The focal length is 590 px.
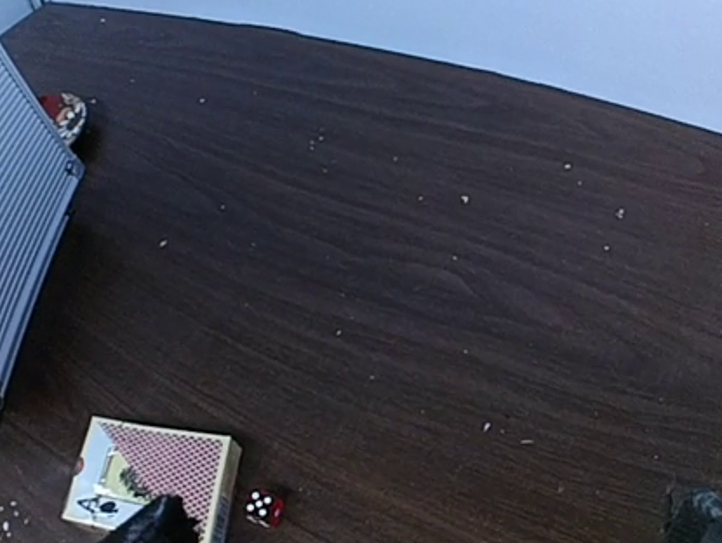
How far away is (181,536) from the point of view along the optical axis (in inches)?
3.78

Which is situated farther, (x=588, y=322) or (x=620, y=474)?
(x=588, y=322)

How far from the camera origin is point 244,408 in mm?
336

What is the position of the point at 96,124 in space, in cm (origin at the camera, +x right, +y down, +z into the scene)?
(-26.6, -14.0, 53.6)

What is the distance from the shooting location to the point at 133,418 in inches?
13.34

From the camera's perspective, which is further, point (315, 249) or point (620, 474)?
point (315, 249)

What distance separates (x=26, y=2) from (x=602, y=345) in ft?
3.21

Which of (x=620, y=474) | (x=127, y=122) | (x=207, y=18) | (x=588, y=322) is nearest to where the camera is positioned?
(x=620, y=474)

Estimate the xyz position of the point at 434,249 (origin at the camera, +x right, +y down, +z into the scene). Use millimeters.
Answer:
(48, -14, 390)

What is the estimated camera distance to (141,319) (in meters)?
0.38

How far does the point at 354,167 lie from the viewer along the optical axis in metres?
0.45

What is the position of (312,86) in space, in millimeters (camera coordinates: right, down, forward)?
(-47, -169, 524)

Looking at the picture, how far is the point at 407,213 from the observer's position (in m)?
0.41

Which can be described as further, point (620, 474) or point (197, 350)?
point (197, 350)

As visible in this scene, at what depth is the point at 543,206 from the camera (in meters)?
0.40

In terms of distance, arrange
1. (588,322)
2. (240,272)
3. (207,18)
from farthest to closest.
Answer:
1. (207,18)
2. (240,272)
3. (588,322)

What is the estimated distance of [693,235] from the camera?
0.37 meters

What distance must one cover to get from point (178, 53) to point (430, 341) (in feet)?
1.48

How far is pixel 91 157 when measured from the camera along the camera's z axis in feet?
1.66

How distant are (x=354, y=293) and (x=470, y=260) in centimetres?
7.9

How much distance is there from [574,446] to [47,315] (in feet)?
1.19

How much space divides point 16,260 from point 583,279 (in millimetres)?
369

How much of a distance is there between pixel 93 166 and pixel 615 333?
45.0 centimetres
